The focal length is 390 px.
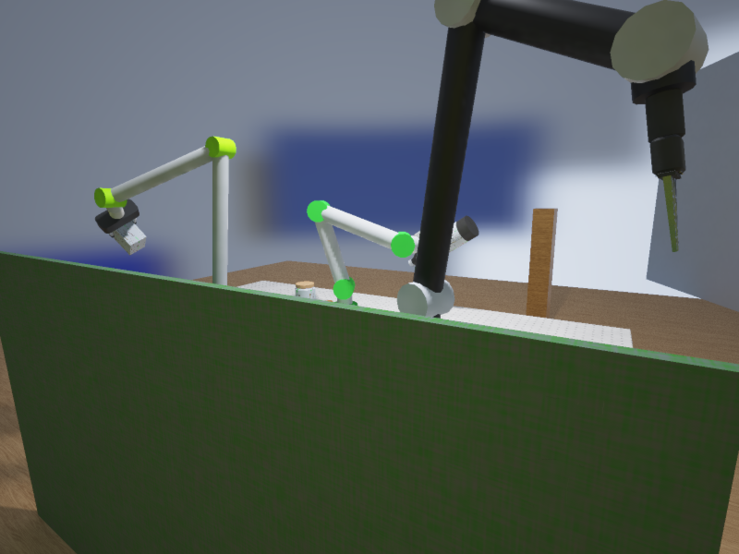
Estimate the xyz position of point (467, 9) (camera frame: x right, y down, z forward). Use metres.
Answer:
(0.203, -0.552, 0.797)

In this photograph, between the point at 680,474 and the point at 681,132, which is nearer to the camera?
the point at 680,474

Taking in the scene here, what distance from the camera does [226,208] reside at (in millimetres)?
1196

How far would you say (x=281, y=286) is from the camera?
2078 mm

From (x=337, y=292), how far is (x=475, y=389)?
113.8cm

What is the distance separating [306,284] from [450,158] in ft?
2.469

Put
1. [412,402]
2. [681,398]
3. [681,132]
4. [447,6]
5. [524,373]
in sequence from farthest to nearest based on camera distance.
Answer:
1. [447,6]
2. [681,132]
3. [412,402]
4. [524,373]
5. [681,398]

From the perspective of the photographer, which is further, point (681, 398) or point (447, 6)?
point (447, 6)

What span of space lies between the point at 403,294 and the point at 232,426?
54.3 cm

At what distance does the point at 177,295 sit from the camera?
700 millimetres

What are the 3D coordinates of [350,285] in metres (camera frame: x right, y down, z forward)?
(-0.075, 0.035, 1.530)

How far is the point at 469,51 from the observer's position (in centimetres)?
84.5

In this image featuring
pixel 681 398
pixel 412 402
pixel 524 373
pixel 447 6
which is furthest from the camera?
pixel 447 6

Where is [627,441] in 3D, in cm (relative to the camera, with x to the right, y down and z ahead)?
(23.9, 15.3, 35.8)

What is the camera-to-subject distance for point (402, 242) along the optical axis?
51.33 inches

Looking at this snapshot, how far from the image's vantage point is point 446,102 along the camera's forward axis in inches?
34.91

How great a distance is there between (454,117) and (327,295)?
1.148 metres

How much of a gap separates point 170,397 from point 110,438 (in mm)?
349

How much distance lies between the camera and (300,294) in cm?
145.1

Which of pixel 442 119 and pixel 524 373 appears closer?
pixel 524 373

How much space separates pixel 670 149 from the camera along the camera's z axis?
608mm

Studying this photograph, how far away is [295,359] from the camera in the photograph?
0.570m

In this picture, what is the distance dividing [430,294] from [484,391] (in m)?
0.594
